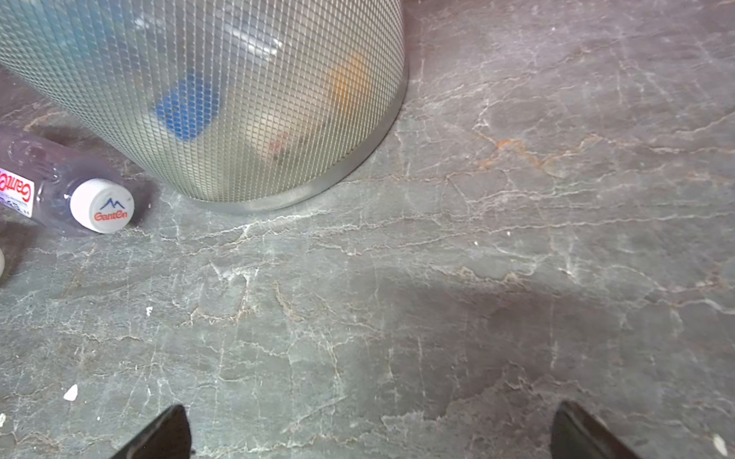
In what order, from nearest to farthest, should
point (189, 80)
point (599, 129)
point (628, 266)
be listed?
point (189, 80), point (628, 266), point (599, 129)

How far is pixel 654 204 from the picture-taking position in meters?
0.20

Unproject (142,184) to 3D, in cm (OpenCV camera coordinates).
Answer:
(-17.7, -3.3, 28.9)

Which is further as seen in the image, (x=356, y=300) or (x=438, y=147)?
(x=438, y=147)

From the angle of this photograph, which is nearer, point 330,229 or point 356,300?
point 356,300

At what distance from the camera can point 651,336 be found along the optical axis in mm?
171

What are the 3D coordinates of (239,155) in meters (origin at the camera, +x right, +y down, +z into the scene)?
(-0.071, -0.039, 0.205)

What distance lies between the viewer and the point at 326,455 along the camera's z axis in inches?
7.12

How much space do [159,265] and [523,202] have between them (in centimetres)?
23.6

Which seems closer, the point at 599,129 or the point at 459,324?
the point at 459,324

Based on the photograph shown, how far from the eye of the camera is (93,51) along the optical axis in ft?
0.46

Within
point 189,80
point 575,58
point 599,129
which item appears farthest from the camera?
point 575,58

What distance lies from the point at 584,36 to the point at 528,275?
173mm

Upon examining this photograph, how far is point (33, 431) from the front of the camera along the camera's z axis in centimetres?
22.0

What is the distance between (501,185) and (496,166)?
13 millimetres

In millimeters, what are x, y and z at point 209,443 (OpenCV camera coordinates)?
(-82, 103, 195)

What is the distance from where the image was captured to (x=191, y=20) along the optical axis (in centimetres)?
14.1

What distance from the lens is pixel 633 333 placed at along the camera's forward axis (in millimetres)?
174

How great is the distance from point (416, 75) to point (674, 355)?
217 mm

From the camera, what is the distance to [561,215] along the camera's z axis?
0.670ft

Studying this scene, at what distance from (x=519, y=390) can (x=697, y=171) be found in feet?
0.48

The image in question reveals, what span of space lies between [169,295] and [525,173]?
0.765 feet

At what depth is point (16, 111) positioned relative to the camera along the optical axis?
0.38m
